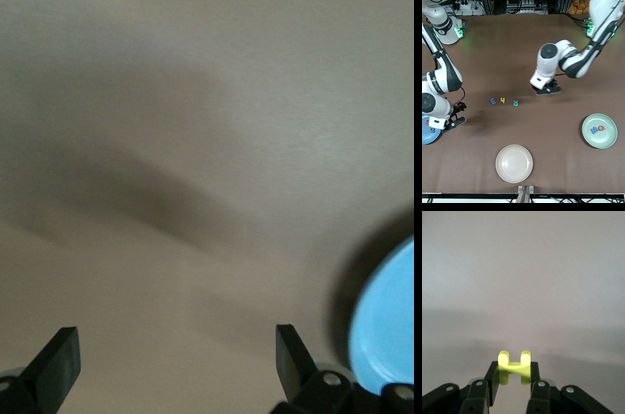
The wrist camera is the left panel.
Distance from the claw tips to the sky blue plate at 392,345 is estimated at 20 cm.
